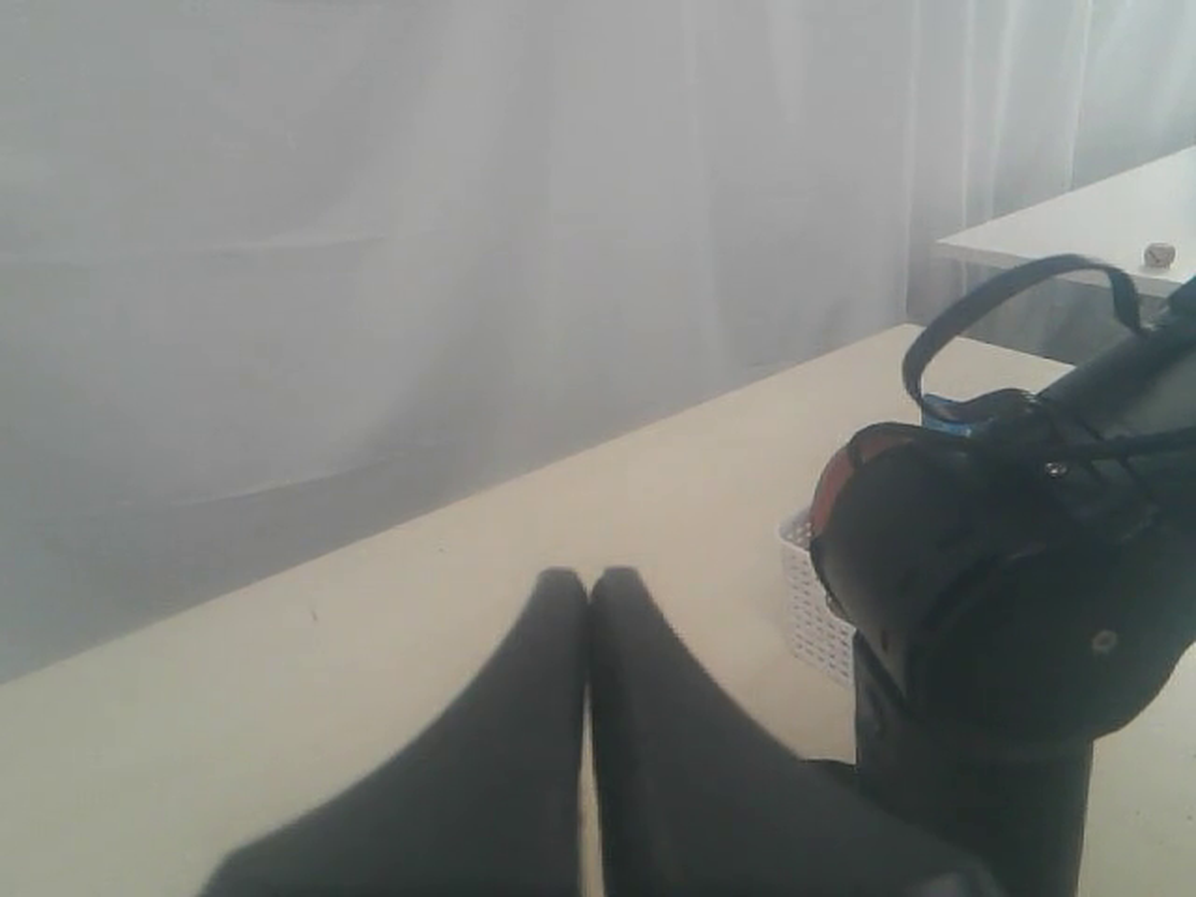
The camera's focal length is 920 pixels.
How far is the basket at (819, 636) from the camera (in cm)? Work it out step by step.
Physical size ≈ 10.1 cm
Edges: (780, 527), (837, 681)
Size in pixels = √((837 - 780)² + (681 - 527)²) = 164 px
Depth = focal length · physical size / size in pixels = 920 · 10.1 / 164 = 56.7 cm
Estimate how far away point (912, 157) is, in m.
1.401
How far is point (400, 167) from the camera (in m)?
0.961
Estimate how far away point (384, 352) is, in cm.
102.8
